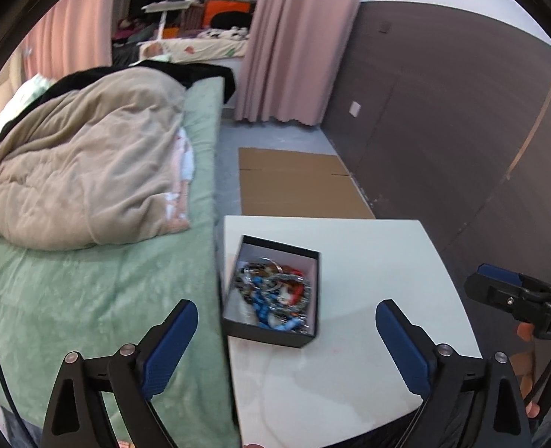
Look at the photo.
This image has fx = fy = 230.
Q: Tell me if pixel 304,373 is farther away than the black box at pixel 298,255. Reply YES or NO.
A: NO
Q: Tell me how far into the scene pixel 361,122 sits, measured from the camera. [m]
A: 1.221 m
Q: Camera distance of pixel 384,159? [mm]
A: 1045 mm
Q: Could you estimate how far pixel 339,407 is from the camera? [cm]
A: 20.3 cm
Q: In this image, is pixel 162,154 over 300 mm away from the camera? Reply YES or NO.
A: YES
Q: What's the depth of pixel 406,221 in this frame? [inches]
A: 18.1 in
